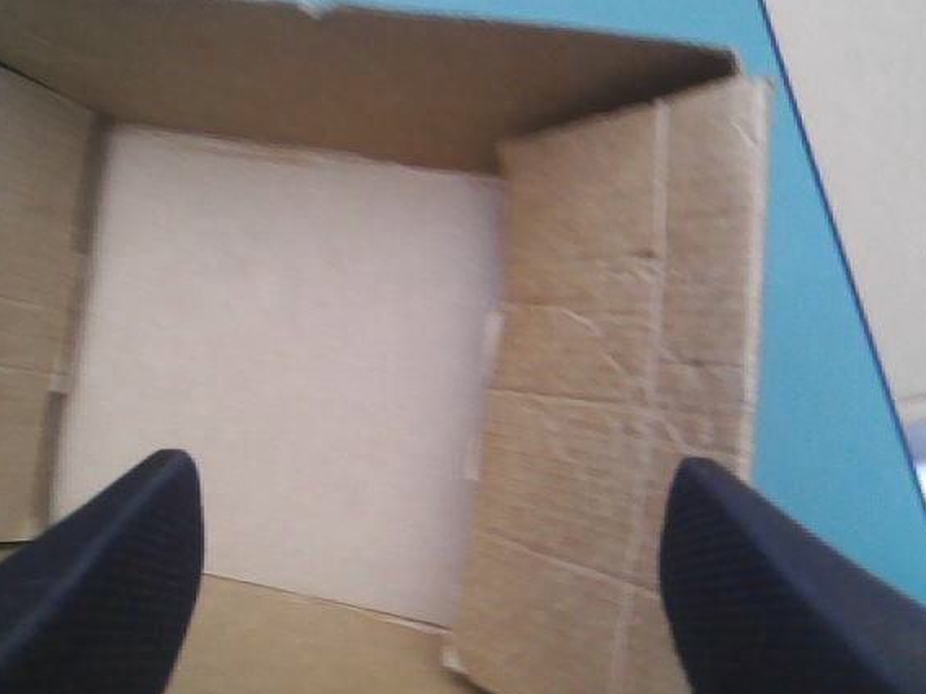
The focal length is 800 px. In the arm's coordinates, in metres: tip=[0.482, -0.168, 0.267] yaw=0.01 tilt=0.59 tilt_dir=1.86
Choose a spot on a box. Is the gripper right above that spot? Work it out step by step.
Box: pixel (420, 270)
Spot straight below the gripper: (517, 481)
Gap right in the image ≈ -0.039 m
Gap up in the image ≈ 0.084 m
Image right, in the arm's axes = (cos(yaw), sin(yaw)) = (cos(0.01), sin(0.01)) = (1.000, 0.010)
Image up, in the arm's axes = (-sin(yaw), cos(yaw)) = (-0.010, 1.000)
Move = gap right × image right + gap up × image up = -0.039 × (1.000, 0.010) + 0.084 × (-0.010, 1.000) = (-0.040, 0.084) m
Target = tip + move = (0.482, -0.168) + (-0.040, 0.084) = (0.442, -0.084) m
Length of the move = √((-0.040)² + 0.084²) = 0.093 m
Lined up (within 0.02 m)? 0.093 ≥ 0.02, so no
